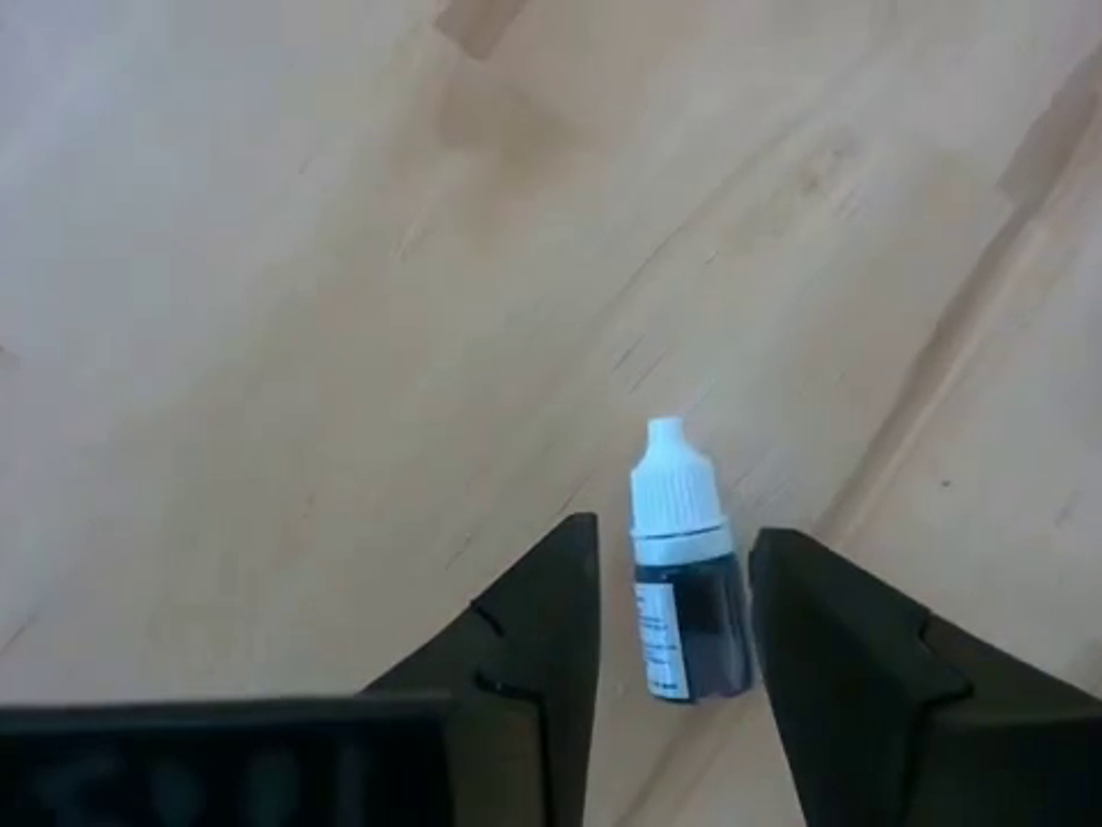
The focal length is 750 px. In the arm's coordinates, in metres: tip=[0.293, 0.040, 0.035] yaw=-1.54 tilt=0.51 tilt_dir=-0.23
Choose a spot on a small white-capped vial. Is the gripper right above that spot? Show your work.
Small white-capped vial: pixel (685, 584)
Where the gripper would land: (662, 548)
Offset right in the picture: about 0.004 m
Offset up in the picture: about -0.005 m
Picture right, in the arm's axes = (cos(yaw), sin(yaw)) = (cos(-1.54), sin(-1.54)) = (0.031, -1.000)
Picture up, in the arm's axes = (-sin(yaw), cos(yaw)) = (1.000, 0.031)
Move = offset right * picture right + offset up * picture up = 0.004 * (0.031, -1.000) + (-0.005) * (1.000, 0.031) = (-0.005, -0.004) m
New position = tip + move = (0.293, 0.040) + (-0.005, -0.004) = (0.288, 0.036) m
Length of the move = sqrt((-0.005)^2 + (-0.004)^2) = 0.006 m
Lined up (within 0.02 m)? 0.006 < 0.02, so yes
